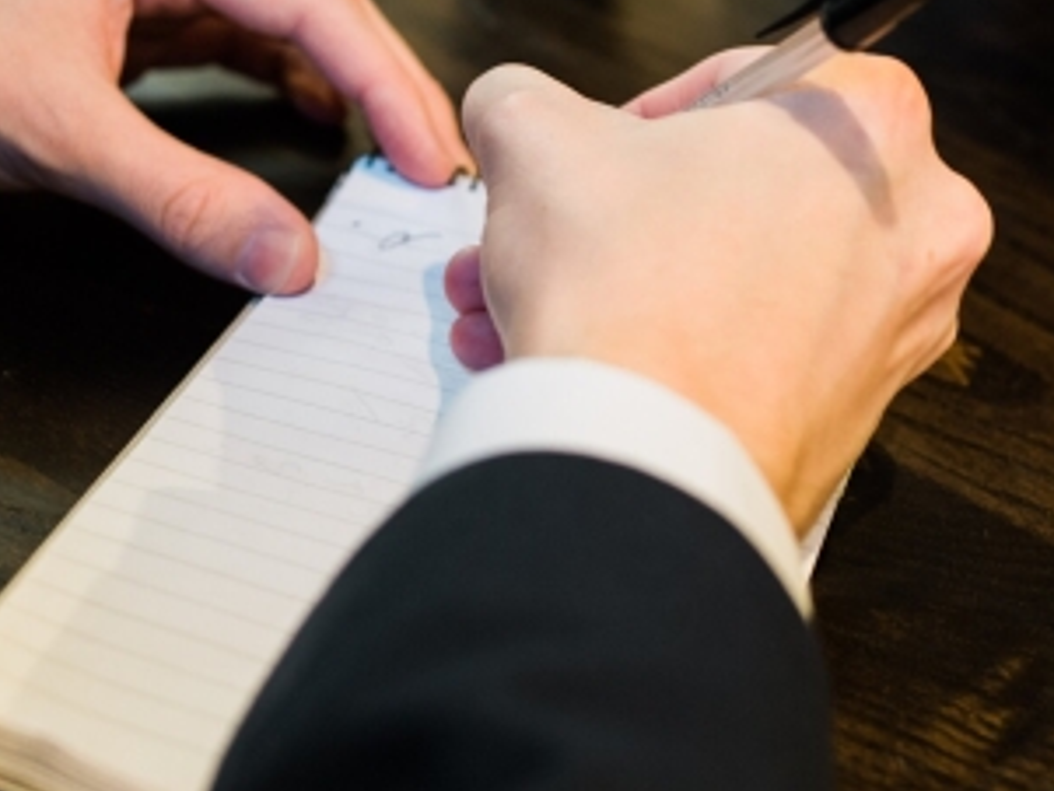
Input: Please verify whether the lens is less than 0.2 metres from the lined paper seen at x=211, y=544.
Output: no
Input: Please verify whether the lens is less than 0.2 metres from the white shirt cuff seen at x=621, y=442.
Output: no
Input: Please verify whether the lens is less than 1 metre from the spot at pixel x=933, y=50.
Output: yes
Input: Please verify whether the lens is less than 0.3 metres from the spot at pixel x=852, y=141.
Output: no
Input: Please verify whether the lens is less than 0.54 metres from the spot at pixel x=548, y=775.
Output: yes
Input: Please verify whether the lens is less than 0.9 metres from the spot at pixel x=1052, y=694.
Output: yes
